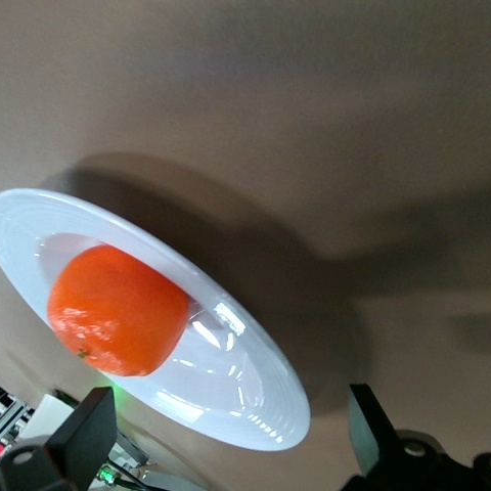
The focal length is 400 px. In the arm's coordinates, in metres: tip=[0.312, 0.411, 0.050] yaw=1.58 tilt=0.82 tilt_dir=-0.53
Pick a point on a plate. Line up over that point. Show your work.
Plate: pixel (226, 384)
Where the gripper would land: (259, 347)
Gap right in the picture ≈ -0.032 m
Gap up in the picture ≈ -0.093 m
Picture right, in the arm's axes = (cos(yaw), sin(yaw)) = (cos(1.58), sin(1.58)) = (-0.009, 1.000)
Picture up, in the arm's axes = (-sin(yaw), cos(yaw)) = (-1.000, -0.009)
Move = gap right × picture right + gap up × picture up = -0.032 × (-0.009, 1.000) + (-0.093) × (-1.000, -0.009) = (0.093, -0.031) m
Goal = tip + move = (0.312, 0.411) + (0.093, -0.031) = (0.405, 0.380) m
Distance to move = √(0.093² + (-0.031)²) = 0.098 m
Lined up to begin with (within 0.02 m)? 0.098 ≥ 0.02, so no
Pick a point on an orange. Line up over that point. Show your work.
Orange: pixel (119, 314)
Where the gripper would land: (259, 347)
Gap right in the picture ≈ -0.069 m
Gap up in the picture ≈ -0.001 m
Picture right, in the arm's axes = (cos(yaw), sin(yaw)) = (cos(1.58), sin(1.58)) = (-0.009, 1.000)
Picture up, in the arm's axes = (-sin(yaw), cos(yaw)) = (-1.000, -0.009)
Move = gap right × picture right + gap up × picture up = -0.069 × (-0.009, 1.000) + (-0.001) × (-1.000, -0.009) = (0.002, -0.069) m
Goal = tip + move = (0.312, 0.411) + (0.002, -0.069) = (0.314, 0.342) m
Distance to move = √(0.002² + (-0.069)²) = 0.069 m
Lined up to begin with (within 0.02 m)? 0.069 ≥ 0.02, so no
